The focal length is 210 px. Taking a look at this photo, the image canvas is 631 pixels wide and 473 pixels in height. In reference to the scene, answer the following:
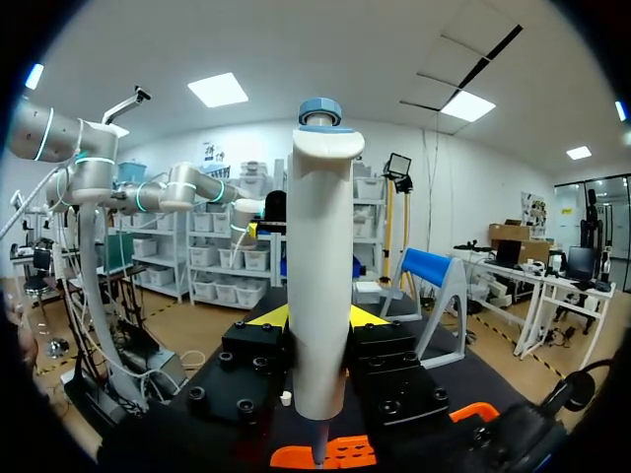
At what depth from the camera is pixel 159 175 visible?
229.2cm

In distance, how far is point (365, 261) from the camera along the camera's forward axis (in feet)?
8.846

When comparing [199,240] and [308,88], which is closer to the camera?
[308,88]

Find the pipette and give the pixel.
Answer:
(321, 245)

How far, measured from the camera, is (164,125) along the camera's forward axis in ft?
7.801

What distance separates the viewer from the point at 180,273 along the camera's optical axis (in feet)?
7.802

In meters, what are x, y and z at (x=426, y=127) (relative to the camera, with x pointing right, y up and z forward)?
(1.634, 1.573, 2.606)

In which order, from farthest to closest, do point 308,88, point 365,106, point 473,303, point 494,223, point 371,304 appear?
point 494,223 → point 365,106 → point 308,88 → point 473,303 → point 371,304

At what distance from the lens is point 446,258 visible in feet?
1.348

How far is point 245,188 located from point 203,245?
3.680ft

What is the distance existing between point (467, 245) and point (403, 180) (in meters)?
1.169

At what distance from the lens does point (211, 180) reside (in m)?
0.782

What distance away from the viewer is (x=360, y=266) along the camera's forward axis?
2153 millimetres

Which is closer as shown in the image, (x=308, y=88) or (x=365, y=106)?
(x=308, y=88)

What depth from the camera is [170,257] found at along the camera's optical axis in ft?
8.385

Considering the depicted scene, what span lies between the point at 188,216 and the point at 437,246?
3385mm

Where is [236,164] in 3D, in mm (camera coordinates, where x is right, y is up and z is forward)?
(-1206, 957, 2733)

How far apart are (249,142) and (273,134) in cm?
36.7
